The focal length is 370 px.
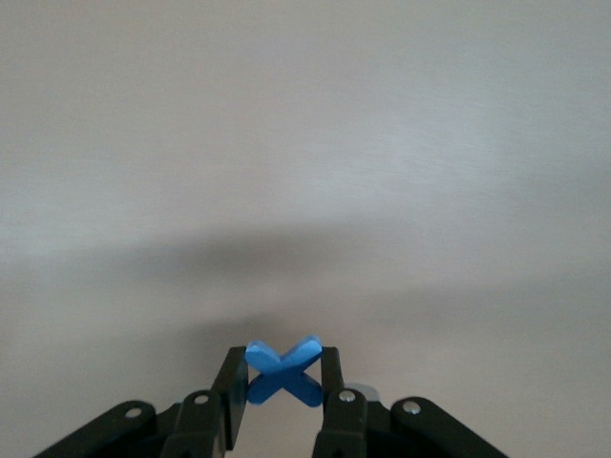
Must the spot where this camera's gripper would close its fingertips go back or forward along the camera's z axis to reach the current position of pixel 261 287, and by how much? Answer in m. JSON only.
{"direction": "forward", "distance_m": 0.080}

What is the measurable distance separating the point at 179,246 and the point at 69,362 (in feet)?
0.381

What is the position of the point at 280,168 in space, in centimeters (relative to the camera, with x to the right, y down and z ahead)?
(-1.8, -4.0, 23.7)

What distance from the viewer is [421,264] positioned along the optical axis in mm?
236

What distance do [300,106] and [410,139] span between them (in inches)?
2.87

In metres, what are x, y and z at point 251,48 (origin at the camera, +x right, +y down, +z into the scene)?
(-0.036, -0.116, 0.233)

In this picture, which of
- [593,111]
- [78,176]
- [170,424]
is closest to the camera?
[170,424]

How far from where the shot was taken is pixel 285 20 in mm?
231

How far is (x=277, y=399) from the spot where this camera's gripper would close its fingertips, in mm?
101

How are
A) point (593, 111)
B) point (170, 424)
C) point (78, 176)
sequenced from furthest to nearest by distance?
point (78, 176) > point (593, 111) > point (170, 424)

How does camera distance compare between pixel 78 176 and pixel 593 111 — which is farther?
pixel 78 176

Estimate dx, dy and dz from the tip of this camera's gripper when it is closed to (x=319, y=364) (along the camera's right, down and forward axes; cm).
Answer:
(1.7, 1.3, 3.6)

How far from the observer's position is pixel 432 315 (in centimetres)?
23.8

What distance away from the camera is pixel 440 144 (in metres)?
0.230

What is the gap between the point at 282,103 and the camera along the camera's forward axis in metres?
0.235

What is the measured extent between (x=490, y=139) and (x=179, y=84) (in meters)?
0.201

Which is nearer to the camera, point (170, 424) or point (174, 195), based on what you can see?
point (170, 424)

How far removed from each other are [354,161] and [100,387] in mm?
234

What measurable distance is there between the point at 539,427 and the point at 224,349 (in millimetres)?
213

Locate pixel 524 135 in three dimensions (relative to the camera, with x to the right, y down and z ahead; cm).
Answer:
(13.4, -5.9, 22.7)

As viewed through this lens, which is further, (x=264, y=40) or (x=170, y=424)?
(x=264, y=40)

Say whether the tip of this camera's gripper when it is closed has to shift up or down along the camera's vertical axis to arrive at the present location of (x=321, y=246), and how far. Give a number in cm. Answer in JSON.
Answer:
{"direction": "up", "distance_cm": 4.9}

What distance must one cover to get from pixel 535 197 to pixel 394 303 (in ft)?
0.361

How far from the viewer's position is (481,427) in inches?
9.51

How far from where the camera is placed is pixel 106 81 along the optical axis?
24.0 cm

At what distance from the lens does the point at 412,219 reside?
0.235 m

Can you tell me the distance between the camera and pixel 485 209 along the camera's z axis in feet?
0.759
